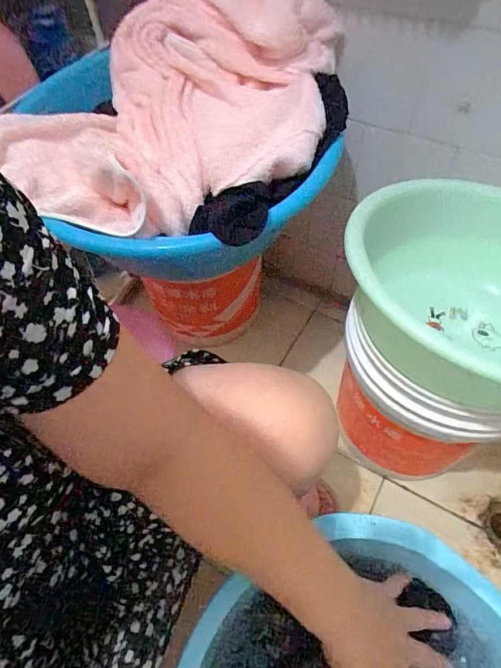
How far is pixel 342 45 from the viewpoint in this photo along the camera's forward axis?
0.61m

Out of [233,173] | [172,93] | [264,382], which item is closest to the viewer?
[264,382]

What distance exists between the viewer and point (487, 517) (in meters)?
0.75

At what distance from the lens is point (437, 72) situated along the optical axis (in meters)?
0.57

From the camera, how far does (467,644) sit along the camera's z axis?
15.71 inches

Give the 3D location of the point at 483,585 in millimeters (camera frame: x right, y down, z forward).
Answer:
(224, 241, 389)

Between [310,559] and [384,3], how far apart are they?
0.64m

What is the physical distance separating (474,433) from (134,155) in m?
0.57

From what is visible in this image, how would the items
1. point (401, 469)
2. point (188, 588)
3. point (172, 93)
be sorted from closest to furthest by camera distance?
point (188, 588), point (172, 93), point (401, 469)

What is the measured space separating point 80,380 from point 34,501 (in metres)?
0.10

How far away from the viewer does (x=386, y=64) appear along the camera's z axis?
2.000 ft

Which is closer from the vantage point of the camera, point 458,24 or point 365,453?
point 458,24

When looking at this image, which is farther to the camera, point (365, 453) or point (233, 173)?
point (365, 453)

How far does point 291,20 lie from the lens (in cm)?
57.3

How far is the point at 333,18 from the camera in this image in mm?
570

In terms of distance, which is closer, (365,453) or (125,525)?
(125,525)

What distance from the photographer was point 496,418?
490 millimetres

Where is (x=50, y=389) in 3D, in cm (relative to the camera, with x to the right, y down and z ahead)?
(-11.5, 3.2, 23.4)

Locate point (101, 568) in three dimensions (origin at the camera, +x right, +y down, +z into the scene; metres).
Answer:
(-0.142, 0.224, 0.388)

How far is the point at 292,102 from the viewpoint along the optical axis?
537 mm

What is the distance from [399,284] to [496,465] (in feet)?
1.48

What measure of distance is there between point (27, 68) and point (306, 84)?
438 millimetres

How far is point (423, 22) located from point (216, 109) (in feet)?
0.96
